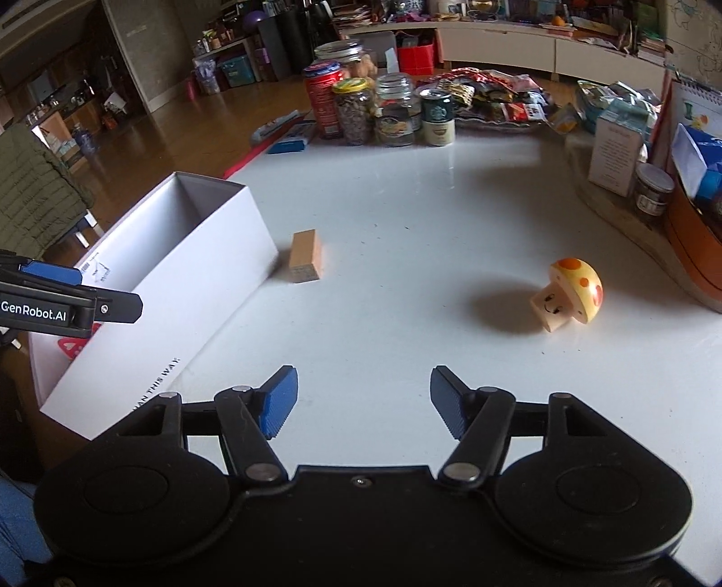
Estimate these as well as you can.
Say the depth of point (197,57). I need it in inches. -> Approx. 98.8 inches
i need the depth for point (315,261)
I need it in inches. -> Approx. 15.1 inches
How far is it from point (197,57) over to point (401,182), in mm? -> Approx. 3537 millimetres
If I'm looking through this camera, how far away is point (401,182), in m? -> Approx. 0.490 metres
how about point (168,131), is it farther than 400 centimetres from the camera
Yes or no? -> No
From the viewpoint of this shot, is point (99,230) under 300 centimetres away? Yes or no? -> Yes
